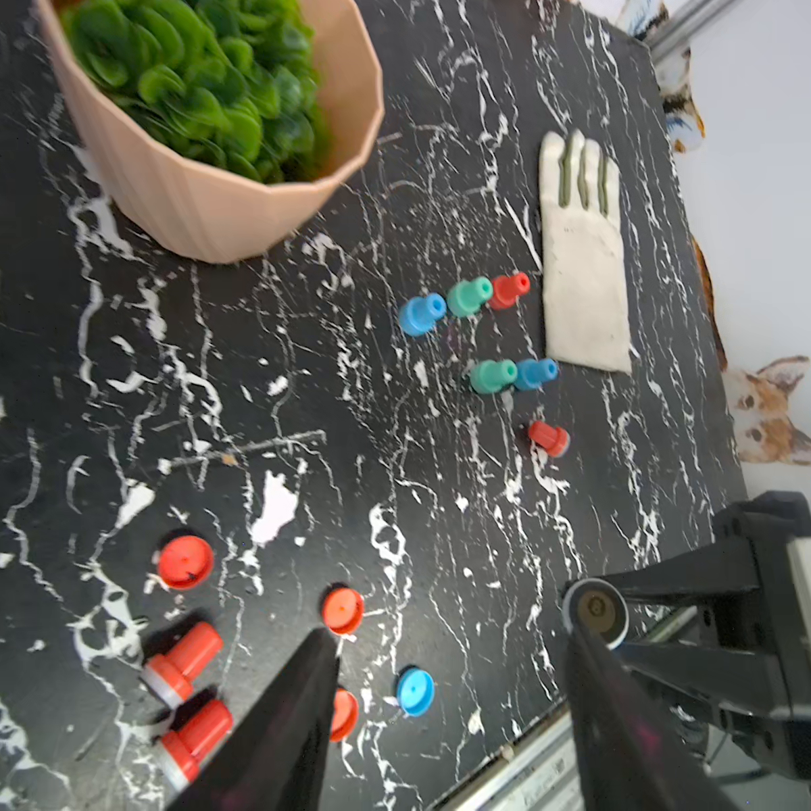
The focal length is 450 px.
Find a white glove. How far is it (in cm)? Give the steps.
Position in the image: (584, 282)
Edge pixels: (573, 133), (589, 366)
Apparent size = sqrt((589 - 573)^2 + (366 - 133)^2) = 234 px
Actual size ≈ 24.1 cm
Depth = focal length * actual size / apparent size = 450 * 24.1 / 234 = 46.3 cm
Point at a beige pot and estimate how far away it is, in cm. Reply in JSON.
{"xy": [210, 215], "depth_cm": 20.7}
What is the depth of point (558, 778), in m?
0.381
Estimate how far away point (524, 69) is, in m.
0.494
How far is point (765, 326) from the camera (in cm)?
64.5
